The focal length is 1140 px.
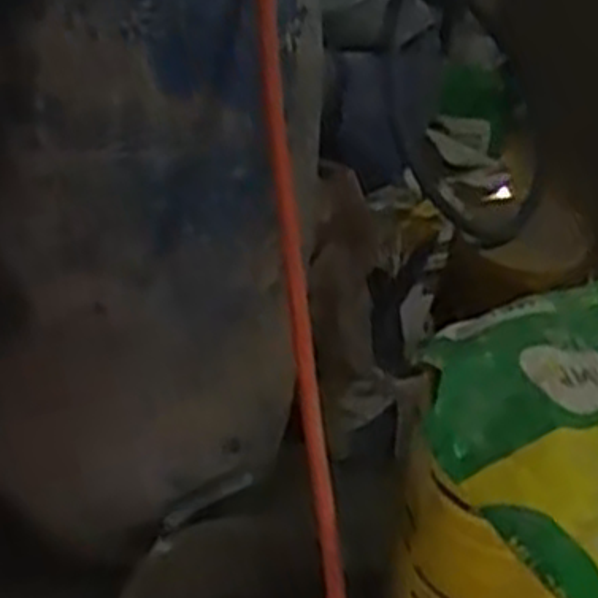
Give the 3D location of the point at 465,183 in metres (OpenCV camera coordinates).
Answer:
(0.258, -0.179, 1.753)

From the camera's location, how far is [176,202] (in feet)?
4.181

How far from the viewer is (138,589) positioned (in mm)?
1526

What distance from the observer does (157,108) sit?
1113mm

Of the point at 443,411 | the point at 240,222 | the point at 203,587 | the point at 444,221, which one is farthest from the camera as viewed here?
the point at 444,221

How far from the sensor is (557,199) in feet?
5.837

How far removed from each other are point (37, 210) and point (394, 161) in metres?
0.585

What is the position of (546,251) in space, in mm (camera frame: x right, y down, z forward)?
(374, -72, 1709)

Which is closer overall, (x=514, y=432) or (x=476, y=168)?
(x=514, y=432)

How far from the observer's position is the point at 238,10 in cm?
115.2

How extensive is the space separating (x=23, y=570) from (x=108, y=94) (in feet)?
3.623

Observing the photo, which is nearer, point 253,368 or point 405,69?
point 253,368

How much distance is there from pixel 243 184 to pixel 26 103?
0.874 feet

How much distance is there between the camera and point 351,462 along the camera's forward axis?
6.218ft

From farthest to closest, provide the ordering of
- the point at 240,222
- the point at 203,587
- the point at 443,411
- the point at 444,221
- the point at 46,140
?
1. the point at 444,221
2. the point at 203,587
3. the point at 240,222
4. the point at 46,140
5. the point at 443,411

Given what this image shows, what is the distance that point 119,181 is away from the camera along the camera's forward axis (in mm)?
1235

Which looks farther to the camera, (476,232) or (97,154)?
(476,232)

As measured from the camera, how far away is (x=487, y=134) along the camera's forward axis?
184.8 cm

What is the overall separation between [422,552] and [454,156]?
2.541 ft

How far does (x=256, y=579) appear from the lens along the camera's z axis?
1.521 metres

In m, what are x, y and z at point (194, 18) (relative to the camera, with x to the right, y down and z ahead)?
(-0.104, -0.280, 1.133)

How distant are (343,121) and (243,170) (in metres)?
0.395

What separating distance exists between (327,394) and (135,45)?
0.831 meters
